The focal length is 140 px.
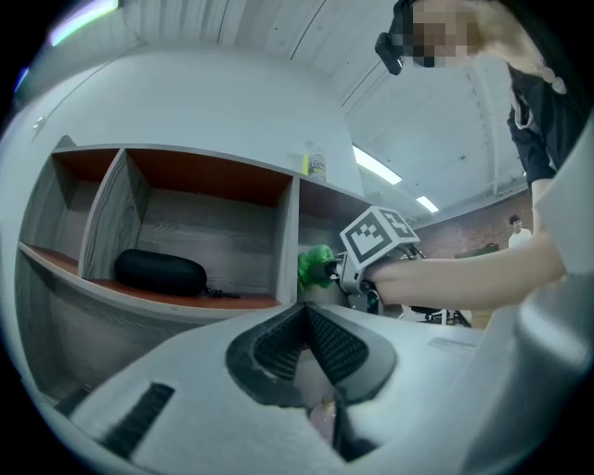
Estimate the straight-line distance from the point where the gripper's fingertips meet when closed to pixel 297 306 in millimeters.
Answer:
12

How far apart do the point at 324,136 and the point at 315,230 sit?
1.403 feet

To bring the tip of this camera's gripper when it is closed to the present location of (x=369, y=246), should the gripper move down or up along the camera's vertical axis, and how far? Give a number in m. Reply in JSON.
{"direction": "up", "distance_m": 0.039}

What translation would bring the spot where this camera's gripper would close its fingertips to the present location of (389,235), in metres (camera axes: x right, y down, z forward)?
(0.099, -0.053, 0.040)

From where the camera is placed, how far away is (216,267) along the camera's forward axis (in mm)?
254

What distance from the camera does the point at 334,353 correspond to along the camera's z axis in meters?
0.070

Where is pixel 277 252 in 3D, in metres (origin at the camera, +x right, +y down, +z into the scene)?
(-0.038, 0.032, 0.246)

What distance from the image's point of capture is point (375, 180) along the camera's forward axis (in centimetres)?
237.5

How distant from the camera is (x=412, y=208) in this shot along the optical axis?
10.551 ft

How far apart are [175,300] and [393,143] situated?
249.5 centimetres

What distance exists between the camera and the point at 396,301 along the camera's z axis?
146mm

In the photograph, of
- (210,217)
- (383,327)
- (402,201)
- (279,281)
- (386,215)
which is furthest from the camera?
(402,201)

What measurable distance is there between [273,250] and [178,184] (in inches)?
9.63

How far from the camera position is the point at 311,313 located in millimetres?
97

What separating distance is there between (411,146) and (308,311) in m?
2.558

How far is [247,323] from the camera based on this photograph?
75 millimetres

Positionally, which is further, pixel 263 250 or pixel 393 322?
pixel 263 250

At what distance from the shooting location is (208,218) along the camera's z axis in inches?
10.55

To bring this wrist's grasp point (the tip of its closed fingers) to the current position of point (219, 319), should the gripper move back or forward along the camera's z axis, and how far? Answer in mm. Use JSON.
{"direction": "forward", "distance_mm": 26}

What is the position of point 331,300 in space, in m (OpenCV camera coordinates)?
(0.086, 0.172, 0.345)

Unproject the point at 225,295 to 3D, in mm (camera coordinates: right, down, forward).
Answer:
(-119, 99, 202)

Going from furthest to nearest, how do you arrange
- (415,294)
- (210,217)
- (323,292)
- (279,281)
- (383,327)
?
(323,292) → (210,217) → (279,281) → (415,294) → (383,327)

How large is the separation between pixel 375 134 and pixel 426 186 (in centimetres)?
185.1

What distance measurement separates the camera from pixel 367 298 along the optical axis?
0.178m

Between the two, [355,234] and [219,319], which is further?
[355,234]

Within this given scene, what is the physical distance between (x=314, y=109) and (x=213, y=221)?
701 millimetres

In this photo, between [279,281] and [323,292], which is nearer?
[279,281]
